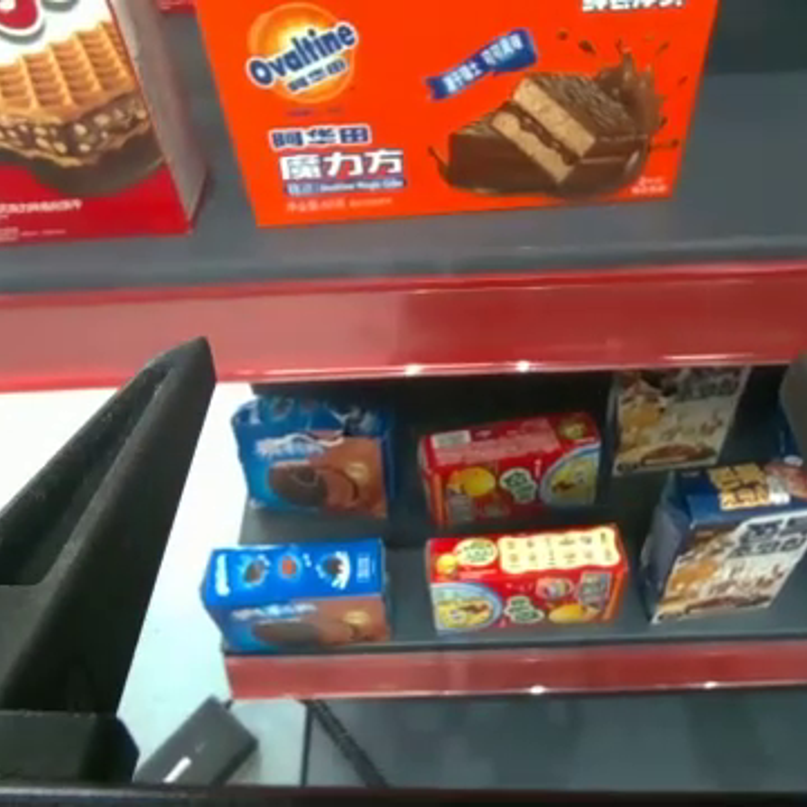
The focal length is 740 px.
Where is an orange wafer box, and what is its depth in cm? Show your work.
Location: (462, 101)
Edge pixels: (225, 113), (691, 113)
Span in pixels = 691 - 225 = 466 px
Real span ≈ 17.2 cm
Depth = focal length * real span / span in pixels = 740 * 17.2 / 466 = 27.3 cm
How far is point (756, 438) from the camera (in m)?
0.725
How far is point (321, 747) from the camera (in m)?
1.076
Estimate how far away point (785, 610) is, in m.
0.635
